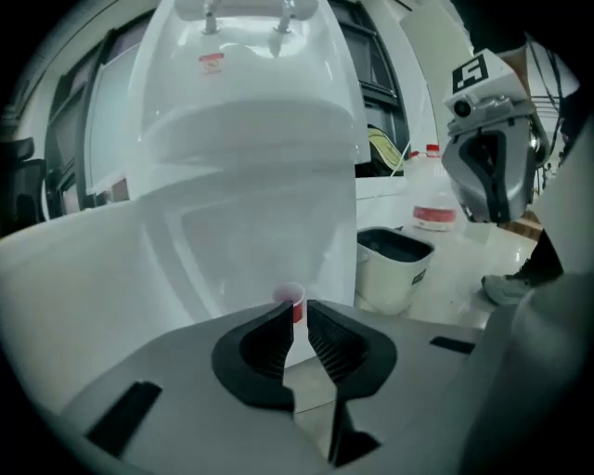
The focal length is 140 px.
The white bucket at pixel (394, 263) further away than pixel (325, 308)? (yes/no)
yes

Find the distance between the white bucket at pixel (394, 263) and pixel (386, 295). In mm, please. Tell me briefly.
About 124mm apart.

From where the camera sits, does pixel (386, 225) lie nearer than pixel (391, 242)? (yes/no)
no

